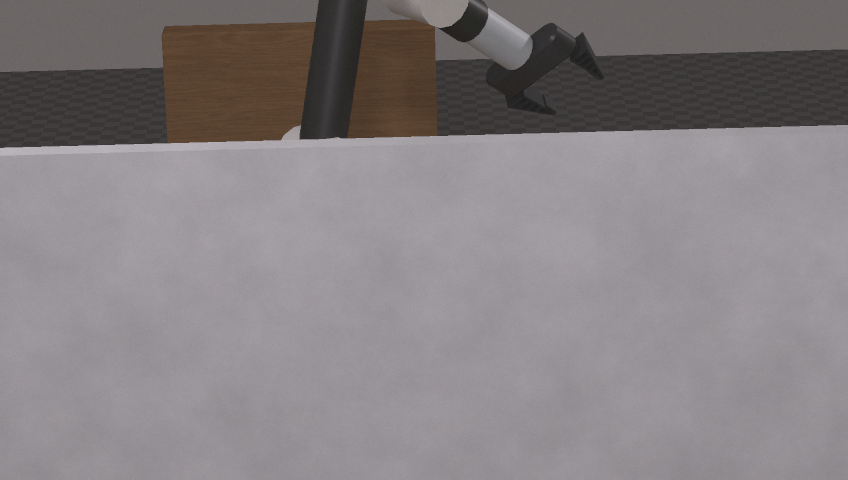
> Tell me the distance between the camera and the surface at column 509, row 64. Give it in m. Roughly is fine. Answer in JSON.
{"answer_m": 2.8}
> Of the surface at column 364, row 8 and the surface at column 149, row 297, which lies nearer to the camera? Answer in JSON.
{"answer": "surface at column 149, row 297"}
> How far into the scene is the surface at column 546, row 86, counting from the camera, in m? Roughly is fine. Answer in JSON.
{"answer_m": 6.9}
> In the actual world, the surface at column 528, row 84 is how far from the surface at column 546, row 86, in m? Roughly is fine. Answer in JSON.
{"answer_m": 4.1}
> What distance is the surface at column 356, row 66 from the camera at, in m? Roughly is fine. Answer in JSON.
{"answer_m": 2.6}
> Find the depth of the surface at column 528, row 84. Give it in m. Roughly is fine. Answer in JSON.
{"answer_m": 2.8}
